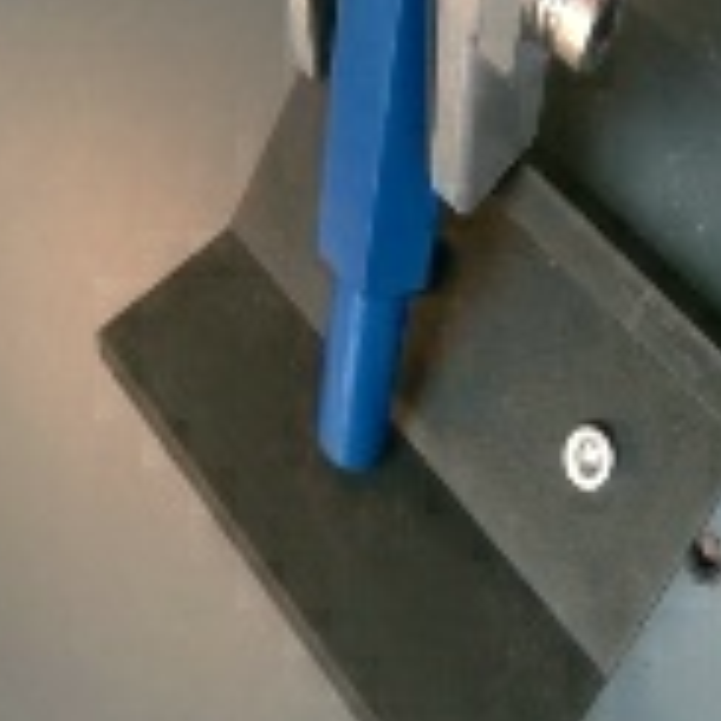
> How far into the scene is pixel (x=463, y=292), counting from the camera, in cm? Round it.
Approx. 20 centimeters
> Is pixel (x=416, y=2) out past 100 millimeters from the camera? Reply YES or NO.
YES
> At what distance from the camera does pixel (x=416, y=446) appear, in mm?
Approx. 210 millimeters
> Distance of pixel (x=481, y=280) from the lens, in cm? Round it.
Approx. 20 centimeters
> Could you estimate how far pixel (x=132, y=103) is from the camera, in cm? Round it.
Approx. 26 centimeters
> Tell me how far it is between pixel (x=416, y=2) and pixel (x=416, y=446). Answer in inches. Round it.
Approx. 4 inches
